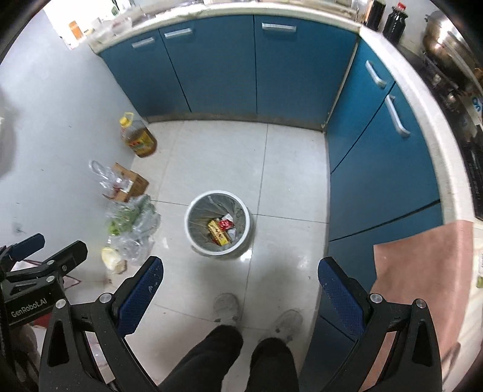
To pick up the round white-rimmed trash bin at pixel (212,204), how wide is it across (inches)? 9.9 in
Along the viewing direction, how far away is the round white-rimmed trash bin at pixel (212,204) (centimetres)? It's roughly 76.5 cm from the lens.
